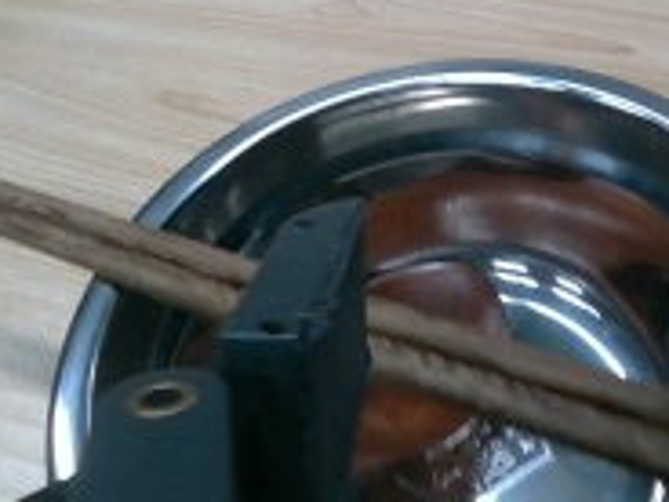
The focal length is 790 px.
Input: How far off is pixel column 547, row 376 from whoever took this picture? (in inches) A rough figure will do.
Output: 4 in
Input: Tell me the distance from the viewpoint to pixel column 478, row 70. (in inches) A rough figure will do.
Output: 7 in
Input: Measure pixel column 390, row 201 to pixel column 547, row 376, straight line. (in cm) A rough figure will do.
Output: 9 cm
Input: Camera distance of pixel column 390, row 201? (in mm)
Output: 182 mm
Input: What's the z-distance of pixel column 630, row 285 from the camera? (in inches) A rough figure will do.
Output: 6 in
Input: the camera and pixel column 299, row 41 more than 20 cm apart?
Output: yes
